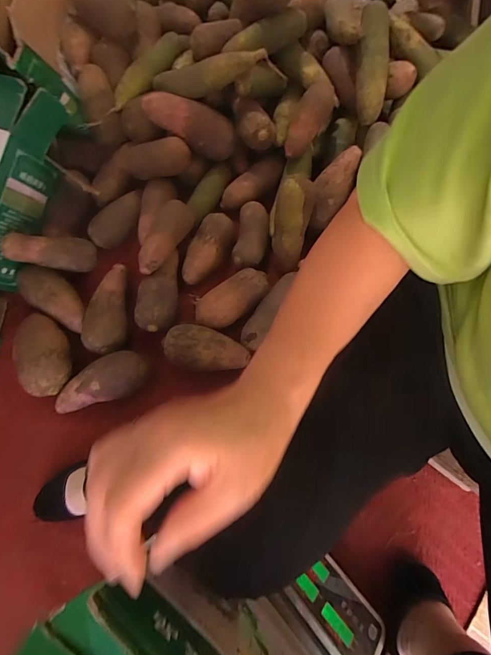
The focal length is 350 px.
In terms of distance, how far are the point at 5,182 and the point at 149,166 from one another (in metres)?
0.26

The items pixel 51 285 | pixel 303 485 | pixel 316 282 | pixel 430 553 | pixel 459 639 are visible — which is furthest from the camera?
pixel 51 285

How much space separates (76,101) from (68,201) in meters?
0.19

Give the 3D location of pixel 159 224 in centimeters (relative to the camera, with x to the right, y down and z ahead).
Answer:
(-16.4, -19.7, 67.4)

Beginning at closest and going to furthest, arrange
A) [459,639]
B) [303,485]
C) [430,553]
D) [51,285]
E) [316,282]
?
1. [316,282]
2. [303,485]
3. [459,639]
4. [430,553]
5. [51,285]

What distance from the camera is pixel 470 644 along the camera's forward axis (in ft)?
1.39

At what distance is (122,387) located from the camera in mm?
633

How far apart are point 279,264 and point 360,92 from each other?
1.154 feet

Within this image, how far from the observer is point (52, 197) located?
712 mm

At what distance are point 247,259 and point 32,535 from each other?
641mm

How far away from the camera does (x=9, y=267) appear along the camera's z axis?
2.232 ft

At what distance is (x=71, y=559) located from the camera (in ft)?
1.95

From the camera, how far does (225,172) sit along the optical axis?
762 millimetres

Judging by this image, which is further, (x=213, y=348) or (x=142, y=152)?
(x=142, y=152)

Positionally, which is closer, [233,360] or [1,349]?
[233,360]

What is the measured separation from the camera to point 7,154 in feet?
1.98

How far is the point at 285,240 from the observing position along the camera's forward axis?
678 millimetres

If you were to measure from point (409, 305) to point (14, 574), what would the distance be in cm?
78.7

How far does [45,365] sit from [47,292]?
0.14 meters

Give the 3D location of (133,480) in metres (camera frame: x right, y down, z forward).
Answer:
(-0.056, 0.076, 0.177)

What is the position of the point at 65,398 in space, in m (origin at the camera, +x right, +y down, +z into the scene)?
(-0.326, 0.128, 0.641)

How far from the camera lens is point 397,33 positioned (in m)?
0.67

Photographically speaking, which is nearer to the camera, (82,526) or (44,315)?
(82,526)
